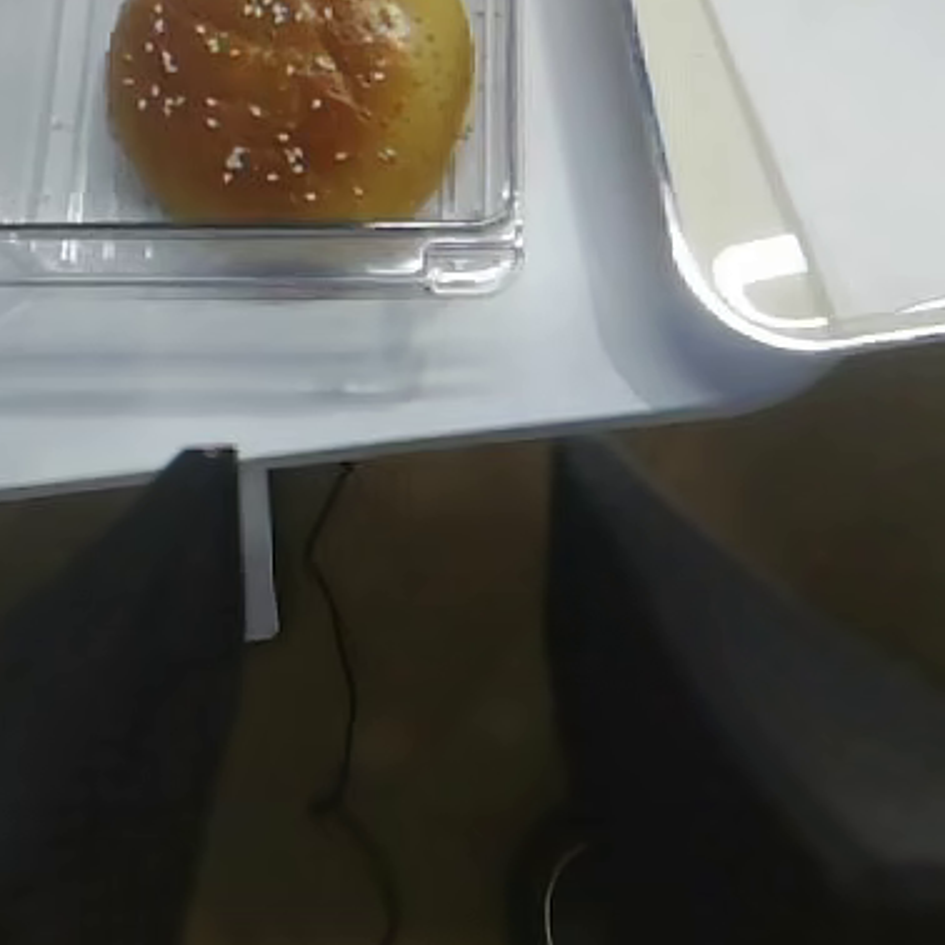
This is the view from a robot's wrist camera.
The planar move that aligns the end effector with the sesame bun at pixel (293, 51) is 1.9cm to the left and 1.9cm up.
Along where the gripper points, the separation between its tips and the sesame bun at pixel (293, 51) is 18.3cm.
